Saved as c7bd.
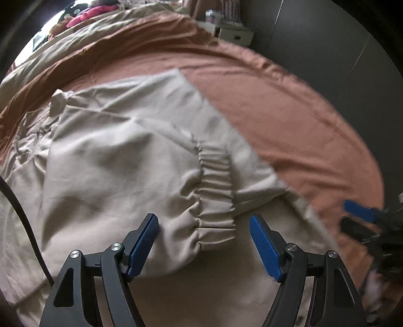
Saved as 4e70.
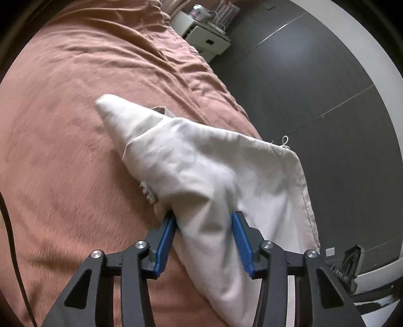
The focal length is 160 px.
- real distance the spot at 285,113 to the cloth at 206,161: 104.6 cm.
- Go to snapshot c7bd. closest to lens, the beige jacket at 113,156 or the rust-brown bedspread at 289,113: The beige jacket.
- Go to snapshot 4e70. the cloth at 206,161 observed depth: 12.9 cm.
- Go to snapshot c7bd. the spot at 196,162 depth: 14.0 cm.
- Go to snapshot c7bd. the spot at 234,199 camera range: 14.1 cm.
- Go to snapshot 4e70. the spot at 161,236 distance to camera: 8.7 cm.
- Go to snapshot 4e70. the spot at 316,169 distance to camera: 87.3 cm.
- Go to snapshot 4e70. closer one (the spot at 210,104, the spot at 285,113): The spot at 210,104.
